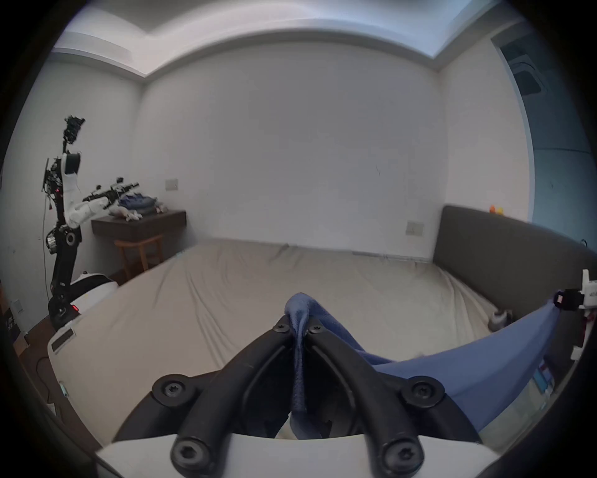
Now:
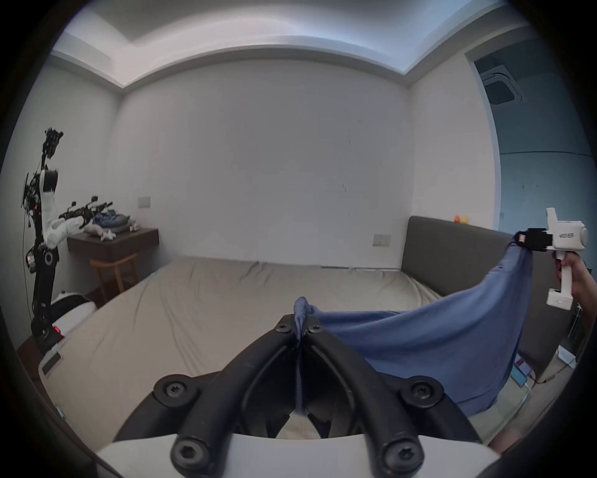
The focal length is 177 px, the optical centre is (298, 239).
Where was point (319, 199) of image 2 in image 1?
[352, 182]
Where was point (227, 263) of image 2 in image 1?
[256, 246]
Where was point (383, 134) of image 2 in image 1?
[416, 119]
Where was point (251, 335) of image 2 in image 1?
[280, 318]
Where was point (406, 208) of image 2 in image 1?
[439, 197]
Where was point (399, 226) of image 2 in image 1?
[432, 214]
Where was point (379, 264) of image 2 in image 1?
[411, 253]
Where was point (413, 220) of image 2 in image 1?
[447, 209]
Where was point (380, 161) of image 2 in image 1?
[414, 146]
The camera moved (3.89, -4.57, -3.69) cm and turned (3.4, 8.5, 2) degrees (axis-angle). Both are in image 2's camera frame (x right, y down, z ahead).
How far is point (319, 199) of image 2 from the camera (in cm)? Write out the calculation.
Same point in image 1: (352, 182)
Lens distortion: small
With the camera's turn undone = (352, 182) rotated by (-3.4, -8.5, -2) degrees = (322, 194)
Disparity in y = 194 - 199 = -5 px, too small to triangulate
Depth by eye ≈ 133.6 cm
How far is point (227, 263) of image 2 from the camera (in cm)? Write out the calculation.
Same point in image 1: (256, 246)
Lens distortion: small
With the camera's turn undone = (256, 246) rotated by (-3.4, -8.5, -2) degrees = (227, 259)
Disparity in y = 259 - 263 = -4 px, too small to triangulate
Depth by eye ≈ 130.3 cm
